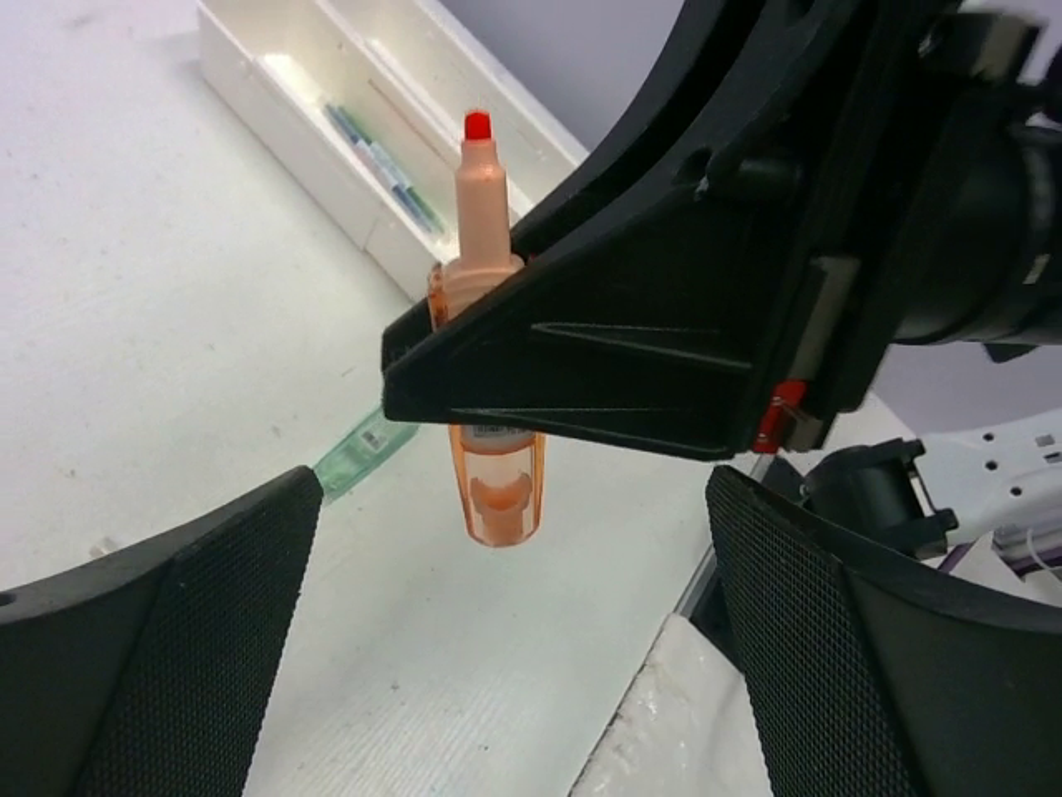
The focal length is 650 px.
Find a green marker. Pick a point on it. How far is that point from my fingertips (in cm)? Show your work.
Where the fingertips would meet: at (505, 510), depth ≈ 14.8 cm
Green marker: at (357, 457), depth ≈ 38.7 cm
Ahead = object depth - fingertip depth = 38.7 - 14.8 = 23.9 cm
Right of the fingertips ≈ -10.2 cm
Down from the fingertips ≈ 0.8 cm
Total distance = √(ahead² + right² + down²) = √(23.9² + (-10.2)² + 0.8²) = 26.0 cm
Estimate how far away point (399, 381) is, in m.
0.14
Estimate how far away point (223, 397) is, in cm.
37.6
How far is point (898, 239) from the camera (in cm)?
12.1
